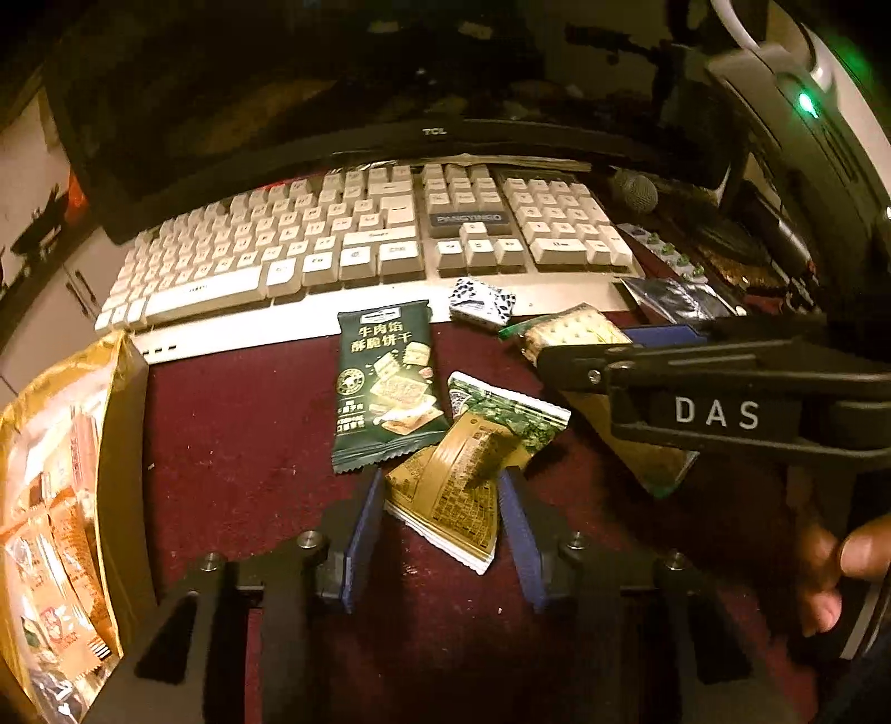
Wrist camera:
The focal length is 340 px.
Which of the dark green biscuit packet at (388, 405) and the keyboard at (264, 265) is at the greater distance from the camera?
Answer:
I'd go with the keyboard.
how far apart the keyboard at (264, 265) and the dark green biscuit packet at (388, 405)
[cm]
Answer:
13.5 centimeters
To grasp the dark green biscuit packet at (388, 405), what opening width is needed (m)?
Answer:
I'd put it at 0.045 meters.
